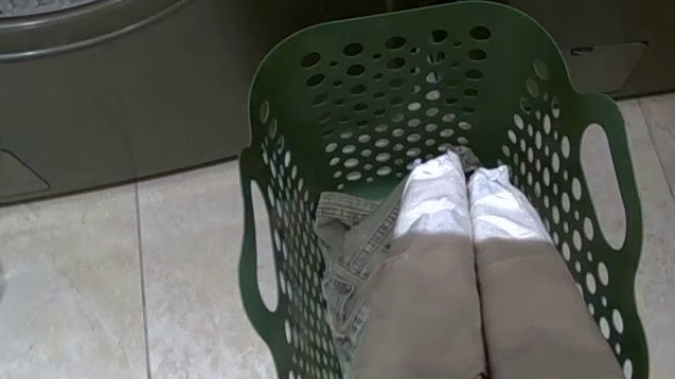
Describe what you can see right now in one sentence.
My two beige gripper fingers with white tips are reaching into a green perforated basket that holds a grey-green garment, on a tiled floor beside dark appliances.

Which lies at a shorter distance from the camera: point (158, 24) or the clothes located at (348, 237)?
point (158, 24)

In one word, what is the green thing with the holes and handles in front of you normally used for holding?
Laundry

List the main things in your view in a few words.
Green basket, grey-green garment, gripper fingers, tiled floor, dark appliances

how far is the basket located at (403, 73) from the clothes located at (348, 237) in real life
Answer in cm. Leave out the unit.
19.3

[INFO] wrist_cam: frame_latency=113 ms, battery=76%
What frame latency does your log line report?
113 ms

